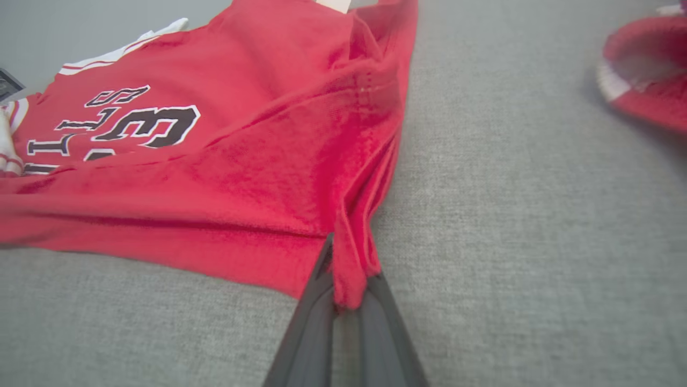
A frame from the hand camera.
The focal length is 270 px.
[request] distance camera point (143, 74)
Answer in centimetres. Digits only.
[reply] 21.9
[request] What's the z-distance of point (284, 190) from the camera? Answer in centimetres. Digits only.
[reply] 10.9
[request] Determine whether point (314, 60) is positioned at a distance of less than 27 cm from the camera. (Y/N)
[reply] Y
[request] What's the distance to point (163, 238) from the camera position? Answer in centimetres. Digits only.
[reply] 12.2
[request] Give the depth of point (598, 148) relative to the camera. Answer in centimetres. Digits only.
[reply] 10.0
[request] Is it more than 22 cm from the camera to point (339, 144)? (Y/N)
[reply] N
